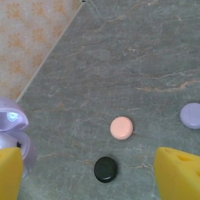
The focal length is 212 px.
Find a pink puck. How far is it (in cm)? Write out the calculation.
Pixel: (121, 127)
Opposite edges: (113, 136), (130, 119)
Size in the image = sqrt((130 - 113)^2 + (136 - 119)^2) = 24 px
Actual size: about 5.1 cm
Distance from the camera = focal length * actual size / size in the image = 212 * 5.1 / 24 = 45.0 cm
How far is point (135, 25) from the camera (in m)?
0.602
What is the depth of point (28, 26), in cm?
74.5
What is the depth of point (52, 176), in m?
0.487
